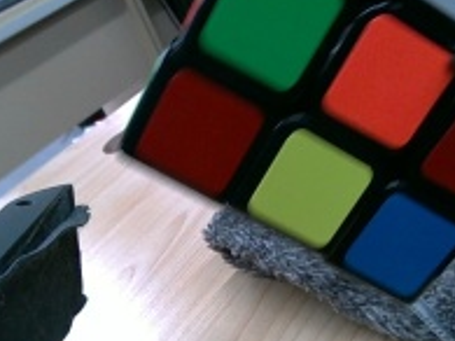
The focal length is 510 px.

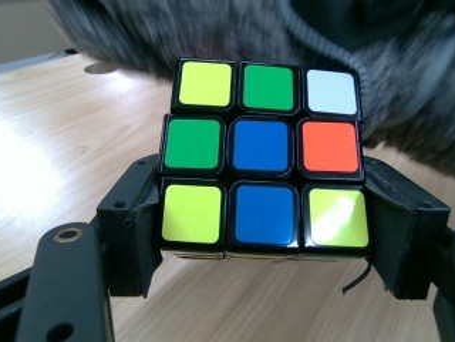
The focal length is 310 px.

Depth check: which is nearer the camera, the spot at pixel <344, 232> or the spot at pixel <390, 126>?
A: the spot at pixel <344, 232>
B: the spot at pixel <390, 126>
A
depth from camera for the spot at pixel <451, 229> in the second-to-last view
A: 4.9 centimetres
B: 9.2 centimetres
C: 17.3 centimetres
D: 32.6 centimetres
B
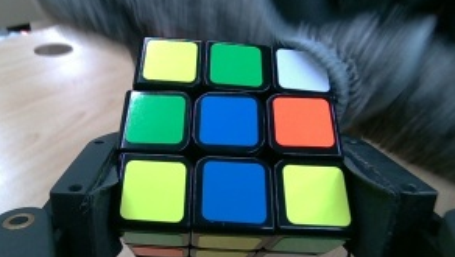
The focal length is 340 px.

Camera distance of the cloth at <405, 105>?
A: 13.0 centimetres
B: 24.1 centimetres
A
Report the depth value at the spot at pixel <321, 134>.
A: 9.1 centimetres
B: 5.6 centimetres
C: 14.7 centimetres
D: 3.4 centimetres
A
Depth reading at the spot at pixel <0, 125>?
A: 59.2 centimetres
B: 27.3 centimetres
B
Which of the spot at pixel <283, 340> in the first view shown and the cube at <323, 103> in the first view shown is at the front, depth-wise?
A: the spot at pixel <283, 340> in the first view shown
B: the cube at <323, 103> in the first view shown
B
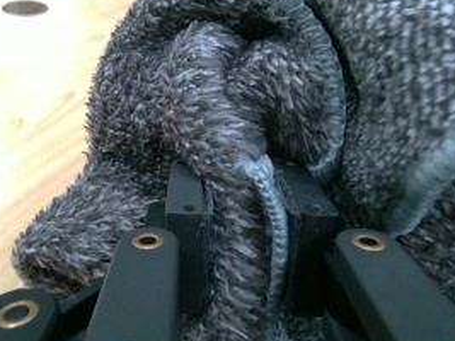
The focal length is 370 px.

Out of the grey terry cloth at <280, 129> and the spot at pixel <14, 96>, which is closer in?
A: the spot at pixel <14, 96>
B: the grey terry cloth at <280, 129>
B
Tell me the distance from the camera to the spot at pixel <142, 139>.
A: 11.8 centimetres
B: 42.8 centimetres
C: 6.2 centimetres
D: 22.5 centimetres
A
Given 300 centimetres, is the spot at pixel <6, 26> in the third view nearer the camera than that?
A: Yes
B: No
A
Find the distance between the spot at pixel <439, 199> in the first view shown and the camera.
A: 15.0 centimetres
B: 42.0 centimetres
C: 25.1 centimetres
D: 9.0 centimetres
D
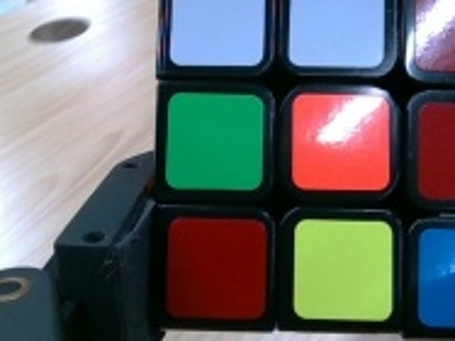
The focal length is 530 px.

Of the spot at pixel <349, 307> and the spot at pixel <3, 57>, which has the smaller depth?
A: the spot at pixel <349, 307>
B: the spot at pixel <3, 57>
A
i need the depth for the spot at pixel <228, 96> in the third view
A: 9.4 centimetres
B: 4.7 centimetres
A
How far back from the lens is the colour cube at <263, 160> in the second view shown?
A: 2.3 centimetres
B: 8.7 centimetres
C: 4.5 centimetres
B
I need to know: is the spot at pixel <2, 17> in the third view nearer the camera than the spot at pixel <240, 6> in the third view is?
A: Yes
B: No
B
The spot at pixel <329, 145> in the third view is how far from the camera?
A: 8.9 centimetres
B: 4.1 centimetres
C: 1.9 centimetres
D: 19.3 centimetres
A
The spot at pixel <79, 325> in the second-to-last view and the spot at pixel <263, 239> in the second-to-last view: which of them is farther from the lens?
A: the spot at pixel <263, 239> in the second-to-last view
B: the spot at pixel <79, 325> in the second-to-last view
A
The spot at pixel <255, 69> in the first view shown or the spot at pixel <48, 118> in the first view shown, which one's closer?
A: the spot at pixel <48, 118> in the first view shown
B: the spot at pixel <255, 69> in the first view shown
B
